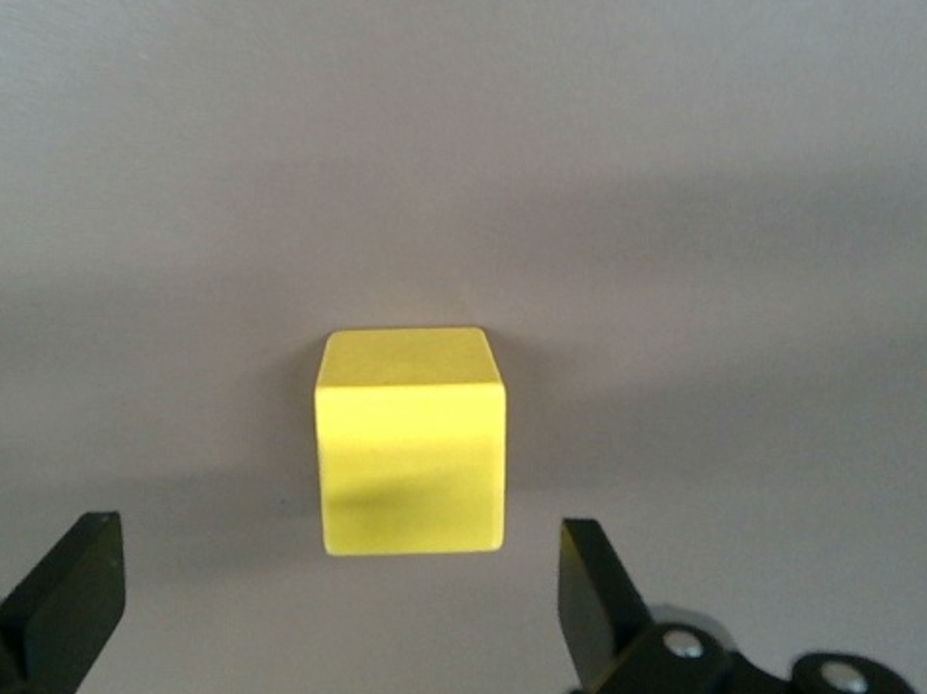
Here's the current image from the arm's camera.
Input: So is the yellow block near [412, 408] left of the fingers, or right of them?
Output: right
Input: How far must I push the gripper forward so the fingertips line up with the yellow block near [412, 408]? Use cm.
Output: 3.1
